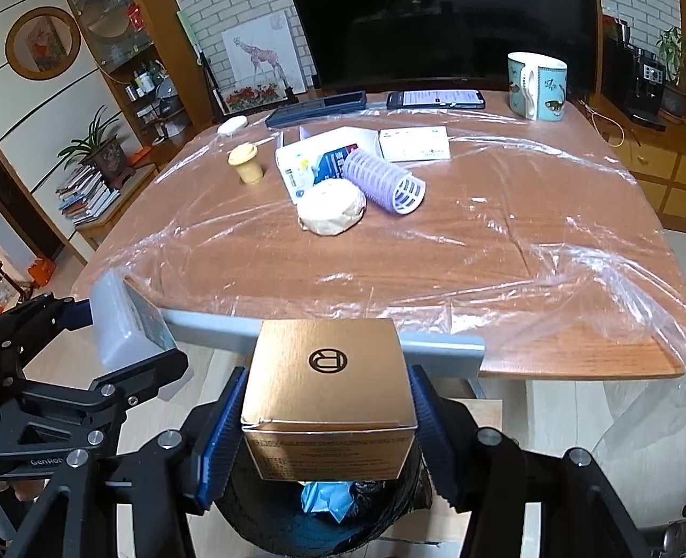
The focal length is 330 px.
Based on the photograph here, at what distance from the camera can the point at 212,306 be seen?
25.7 cm

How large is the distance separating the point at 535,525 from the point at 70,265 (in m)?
3.29

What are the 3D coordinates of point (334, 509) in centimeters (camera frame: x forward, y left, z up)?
(37.3, 0.9, -31.5)

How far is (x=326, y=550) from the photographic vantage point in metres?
0.23

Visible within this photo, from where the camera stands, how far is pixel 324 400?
3.94 inches

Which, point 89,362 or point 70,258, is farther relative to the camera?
point 70,258

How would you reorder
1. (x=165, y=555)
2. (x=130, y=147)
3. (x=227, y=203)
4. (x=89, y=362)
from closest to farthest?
(x=165, y=555), (x=227, y=203), (x=89, y=362), (x=130, y=147)

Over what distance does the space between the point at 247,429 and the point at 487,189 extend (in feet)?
0.90

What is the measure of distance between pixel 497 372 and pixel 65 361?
216.9cm

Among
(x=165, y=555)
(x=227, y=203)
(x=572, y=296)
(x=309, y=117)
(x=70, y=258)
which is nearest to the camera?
(x=165, y=555)

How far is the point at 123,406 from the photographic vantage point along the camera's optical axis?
114mm

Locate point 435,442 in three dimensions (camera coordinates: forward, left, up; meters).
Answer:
(0.081, -0.026, -0.045)

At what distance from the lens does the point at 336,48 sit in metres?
1.11

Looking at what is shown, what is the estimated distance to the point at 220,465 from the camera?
73 mm

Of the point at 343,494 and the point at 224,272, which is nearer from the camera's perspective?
the point at 224,272

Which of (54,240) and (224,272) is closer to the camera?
(224,272)

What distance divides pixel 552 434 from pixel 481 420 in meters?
0.53

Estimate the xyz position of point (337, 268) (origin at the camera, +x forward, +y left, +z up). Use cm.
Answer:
(25.2, 0.4, 0.8)

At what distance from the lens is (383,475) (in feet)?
0.36

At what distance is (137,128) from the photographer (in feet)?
5.53

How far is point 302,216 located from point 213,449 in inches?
8.76

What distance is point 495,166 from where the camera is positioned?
0.29 metres

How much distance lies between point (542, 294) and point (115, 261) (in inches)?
17.73
